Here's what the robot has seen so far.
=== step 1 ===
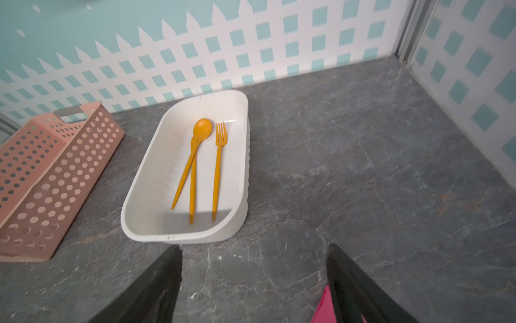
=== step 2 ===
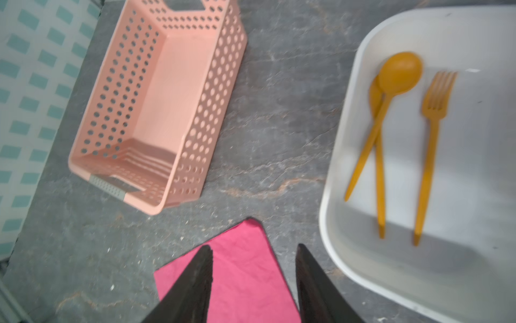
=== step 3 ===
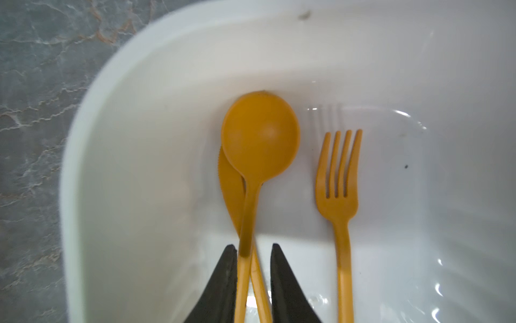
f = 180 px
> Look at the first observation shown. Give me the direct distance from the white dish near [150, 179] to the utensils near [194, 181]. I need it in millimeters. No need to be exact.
About 64 millimetres.
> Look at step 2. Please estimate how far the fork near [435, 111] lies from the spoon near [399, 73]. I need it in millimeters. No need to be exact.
About 57 millimetres.
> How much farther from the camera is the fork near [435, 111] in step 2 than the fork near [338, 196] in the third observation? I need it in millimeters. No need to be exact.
101 millimetres.
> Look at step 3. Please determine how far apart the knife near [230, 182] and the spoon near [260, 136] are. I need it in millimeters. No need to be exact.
About 31 millimetres.
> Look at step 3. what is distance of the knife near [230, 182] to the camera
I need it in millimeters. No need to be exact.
About 104 millimetres.
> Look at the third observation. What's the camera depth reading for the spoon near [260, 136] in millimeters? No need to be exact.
About 93 millimetres.
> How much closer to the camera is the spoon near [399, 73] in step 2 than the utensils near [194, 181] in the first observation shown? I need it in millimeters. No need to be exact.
92 millimetres.
